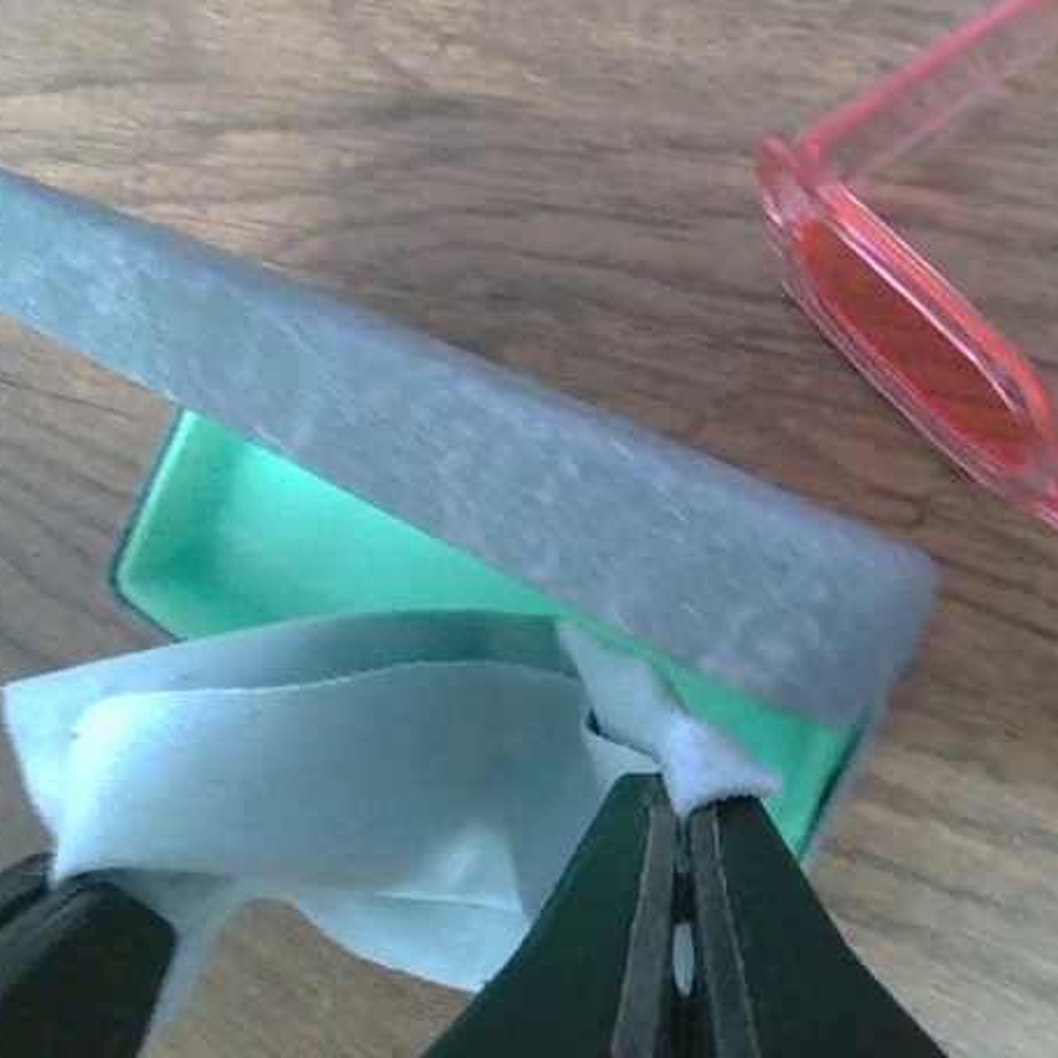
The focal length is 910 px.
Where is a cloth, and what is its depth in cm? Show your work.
Pixel: (388, 773)
Edges: (55, 846), (750, 760)
Size in pixels = sqrt((750 - 55)^2 + (846 - 760)^2) = 700 px
Real size ≈ 7.6 cm
Depth = focal length * real size / size in pixels = 910 * 7.6 / 700 = 9.9 cm
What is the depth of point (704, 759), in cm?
8.9
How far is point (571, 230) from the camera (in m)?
0.19
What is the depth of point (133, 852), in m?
0.10
